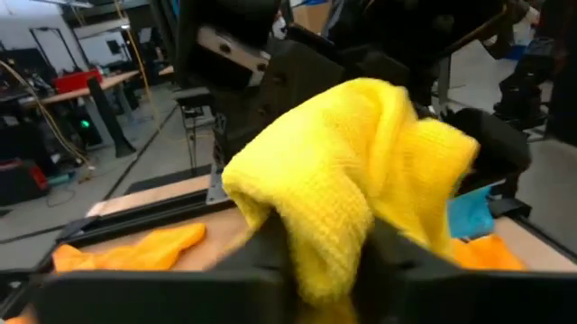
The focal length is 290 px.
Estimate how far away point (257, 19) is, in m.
0.137
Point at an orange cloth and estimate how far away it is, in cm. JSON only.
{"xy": [153, 256], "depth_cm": 45.9}
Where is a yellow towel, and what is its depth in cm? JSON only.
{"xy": [347, 163], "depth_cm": 8.8}
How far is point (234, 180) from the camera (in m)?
0.091
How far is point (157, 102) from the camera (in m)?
5.160
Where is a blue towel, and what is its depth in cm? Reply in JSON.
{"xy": [471, 224], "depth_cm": 38.9}
